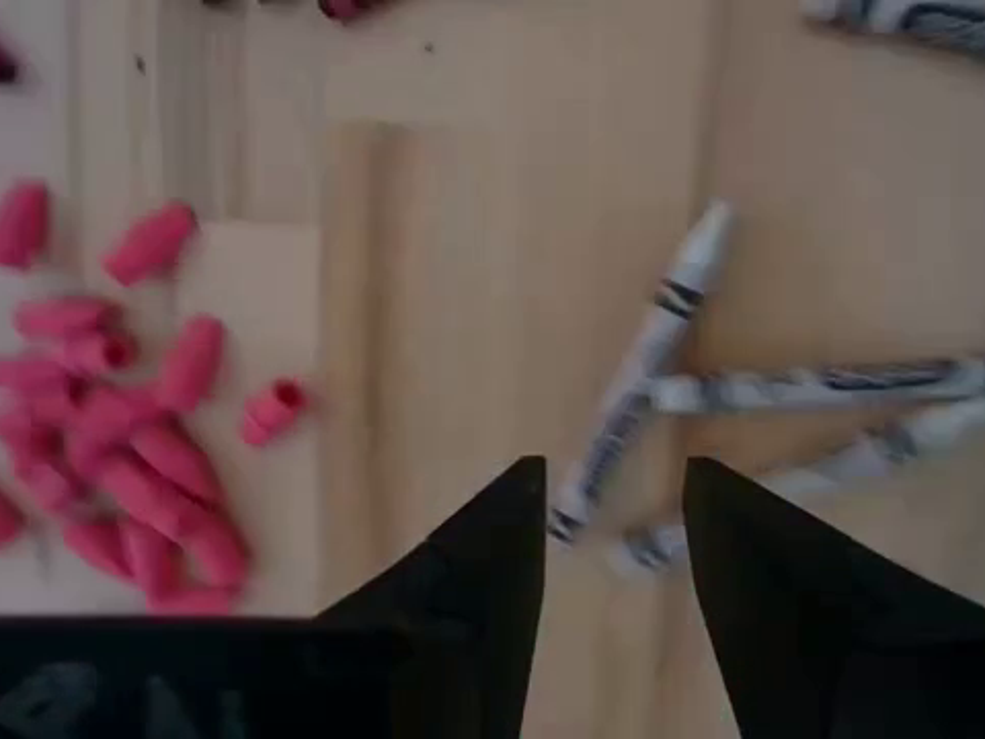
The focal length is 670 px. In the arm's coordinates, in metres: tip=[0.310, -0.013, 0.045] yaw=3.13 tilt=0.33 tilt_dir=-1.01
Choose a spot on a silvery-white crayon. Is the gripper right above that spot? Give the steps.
Silvery-white crayon: at (626, 403)
Where the gripper would land: (643, 439)
Error right in the image: about -0.003 m
Error up in the image: about 0.009 m
Image right, in the arm's axes = (cos(yaw), sin(yaw)) = (cos(3.13), sin(3.13)) = (-1.000, 0.012)
Image up, in the arm's axes = (-sin(yaw), cos(yaw)) = (-0.012, -1.000)
Move = error right * image right + error up * image up = -0.003 * (-1.000, 0.012) + 0.009 * (-0.012, -1.000) = (0.003, -0.009) m
Target = tip + move = (0.310, -0.013) + (0.003, -0.009) = (0.313, -0.022) m
Length of the move = sqrt(0.003^2 + (-0.009)^2) = 0.009 m
Lined up (within 0.02 m)? 0.009 < 0.02, so yes
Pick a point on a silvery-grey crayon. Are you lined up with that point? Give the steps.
Silvery-grey crayon: at (977, 376)
Where the gripper would land: (643, 439)
Error right in the image: about 0.072 m
Error up in the image: about 0.017 m
Image right, in the arm's axes = (cos(yaw), sin(yaw)) = (cos(3.13), sin(3.13)) = (-1.000, 0.012)
Image up, in the arm's axes = (-sin(yaw), cos(yaw)) = (-0.012, -1.000)
Move = error right * image right + error up * image up = 0.072 * (-1.000, 0.012) + 0.017 * (-0.012, -1.000) = (-0.072, -0.016) m
Target = tip + move = (0.310, -0.013) + (-0.072, -0.016) = (0.238, -0.029) m
Length of the move = sqrt((-0.072)^2 + (-0.016)^2) = 0.074 m
Lined up (within 0.02 m)? 0.074 >= 0.02, so no
